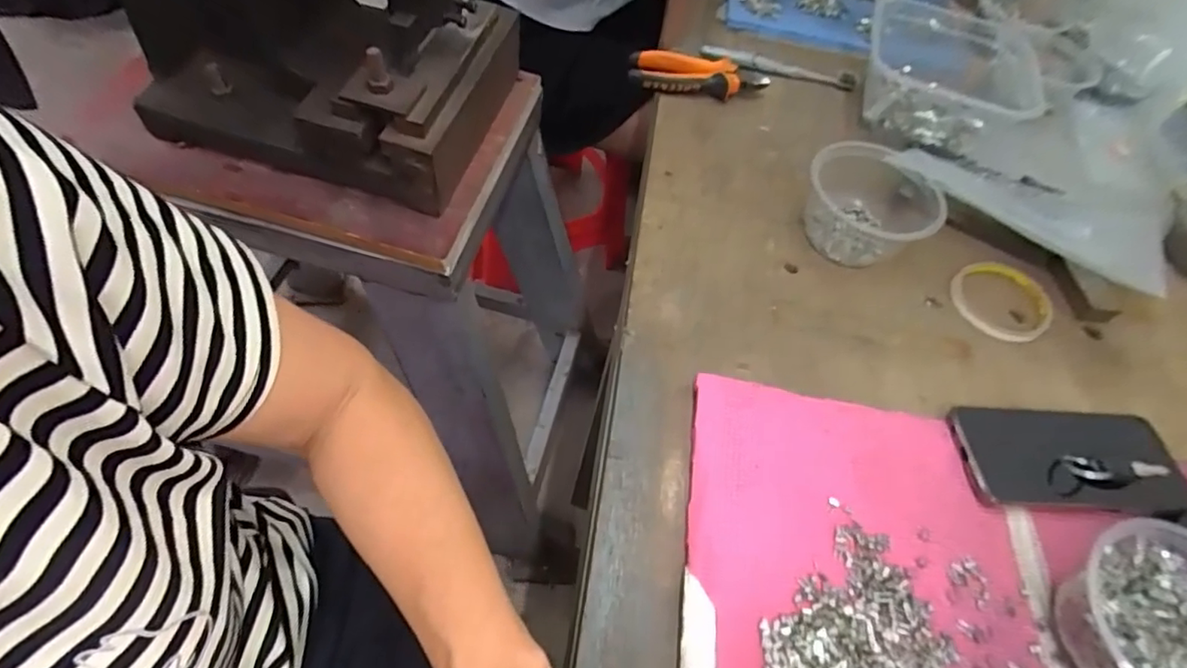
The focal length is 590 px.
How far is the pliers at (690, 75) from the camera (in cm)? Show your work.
Edge pixels: (630, 66), (768, 86)
Real size parallel to the image plane ≈ 15.1 cm
Size in the image = √((768 - 630)² + (86 - 66)²) = 139 px
Distance = focal length × real size / size in the image = 590 × 15.1 / 139 = 64.1 cm
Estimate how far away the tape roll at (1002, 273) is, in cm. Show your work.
Edge pixels: (951, 301), (1051, 301)
Real size parallel to the image plane ≈ 9.0 cm
Size in the image = 1051 - 951 = 100 px
Distance = focal length × real size / size in the image = 590 × 9.0 / 100 = 53.1 cm
